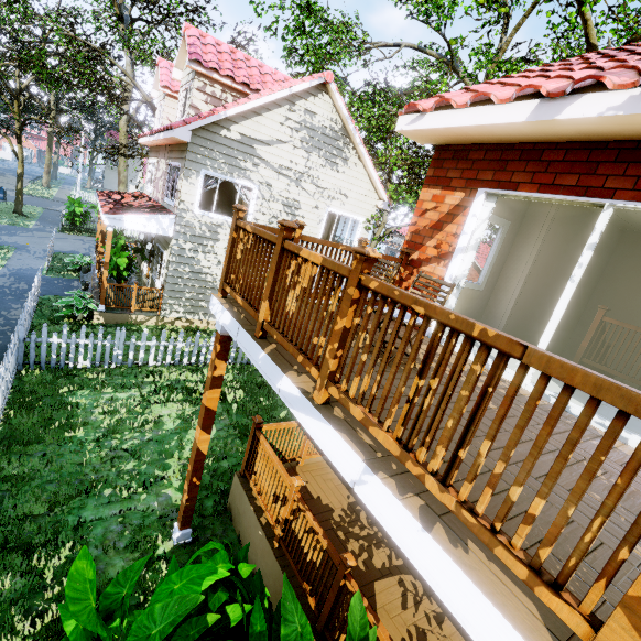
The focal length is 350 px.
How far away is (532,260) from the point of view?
22.9 ft

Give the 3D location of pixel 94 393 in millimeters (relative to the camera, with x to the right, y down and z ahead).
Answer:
(-5143, 1659, 7817)

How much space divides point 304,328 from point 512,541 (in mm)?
1762

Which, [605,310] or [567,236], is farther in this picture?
[567,236]

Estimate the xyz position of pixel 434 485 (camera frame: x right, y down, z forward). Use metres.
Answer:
(0.53, 0.78, 1.69)

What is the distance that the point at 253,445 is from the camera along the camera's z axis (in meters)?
5.47

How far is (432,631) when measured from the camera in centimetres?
427

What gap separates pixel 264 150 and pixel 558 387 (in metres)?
11.0

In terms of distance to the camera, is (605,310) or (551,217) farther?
(551,217)

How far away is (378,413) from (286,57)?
76.6ft

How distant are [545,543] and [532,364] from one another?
2.14 feet

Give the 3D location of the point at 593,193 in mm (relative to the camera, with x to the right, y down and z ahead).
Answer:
(2835, -1329, 3775)

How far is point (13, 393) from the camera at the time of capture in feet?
23.6

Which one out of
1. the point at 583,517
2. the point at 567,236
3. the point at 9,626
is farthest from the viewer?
the point at 567,236

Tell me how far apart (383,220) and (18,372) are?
72.6 feet

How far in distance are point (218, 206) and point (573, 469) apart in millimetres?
15309

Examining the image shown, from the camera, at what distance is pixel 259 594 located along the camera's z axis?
326 cm

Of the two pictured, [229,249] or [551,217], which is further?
[551,217]

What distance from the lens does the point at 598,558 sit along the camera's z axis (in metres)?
1.80

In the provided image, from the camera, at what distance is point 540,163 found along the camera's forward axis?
4209 mm

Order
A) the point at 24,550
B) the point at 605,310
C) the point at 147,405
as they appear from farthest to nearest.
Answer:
the point at 147,405 → the point at 605,310 → the point at 24,550

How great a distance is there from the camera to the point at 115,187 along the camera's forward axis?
57.5 meters

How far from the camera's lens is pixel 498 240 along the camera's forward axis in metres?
7.02
